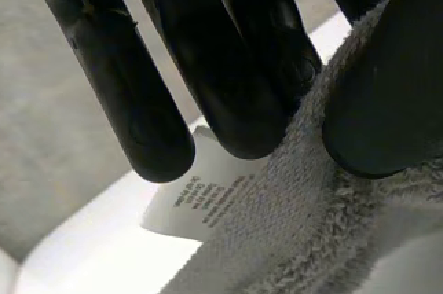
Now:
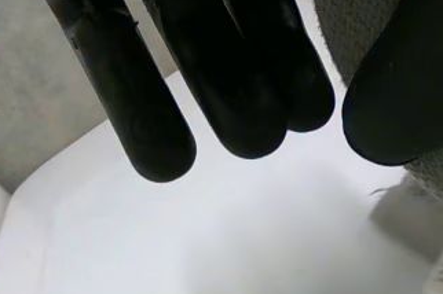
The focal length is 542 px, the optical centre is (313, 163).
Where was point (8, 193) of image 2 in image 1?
[18, 263]
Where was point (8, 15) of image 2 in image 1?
[14, 91]
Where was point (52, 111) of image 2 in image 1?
[59, 180]
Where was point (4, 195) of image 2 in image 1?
[14, 266]
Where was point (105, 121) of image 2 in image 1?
[111, 187]
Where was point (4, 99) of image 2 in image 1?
[12, 172]
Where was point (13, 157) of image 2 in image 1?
[21, 226]
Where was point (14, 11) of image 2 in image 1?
[19, 87]
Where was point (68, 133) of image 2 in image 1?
[75, 201]
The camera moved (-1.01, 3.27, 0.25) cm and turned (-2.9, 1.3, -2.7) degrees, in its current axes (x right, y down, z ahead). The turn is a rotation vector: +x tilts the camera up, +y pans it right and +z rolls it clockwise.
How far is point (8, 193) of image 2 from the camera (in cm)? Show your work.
In image 1: (18, 263)
Lens distortion: small
Without the rotation = (18, 263) rotated by (2.9, -1.3, 2.7) degrees = (0, 222)
Disparity in y = 222 − 193 = 29 px
Pixels from centre = 222 − 163 = 59 px
Depth = (focal length × move down − pixels from centre × move ahead) / disparity = (542 × 3.27 − 59 × 0.25) / 29 = (1772.34 − 14.75) / 29 = 1757.59 / 29 = 60.6 cm
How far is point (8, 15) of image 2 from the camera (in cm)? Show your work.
In image 1: (14, 91)
Lens distortion: small
Without the rotation = (14, 91) rotated by (2.9, -1.3, 2.7) degrees = (0, 47)
Disparity in y = 47 − 15 = 32 px
Pixels from centre = 47 − 163 = -116 px
Depth = (focal length × move down − pixels from centre × move ahead) / disparity = (542 × 3.27 − (-116) × 0.25) / 32 = (1772.34 − (-29)) / 32 = 1801.34 / 32 = 56.3 cm
